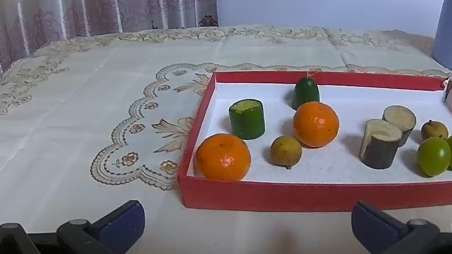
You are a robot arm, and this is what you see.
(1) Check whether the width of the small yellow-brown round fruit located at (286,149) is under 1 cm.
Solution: No.
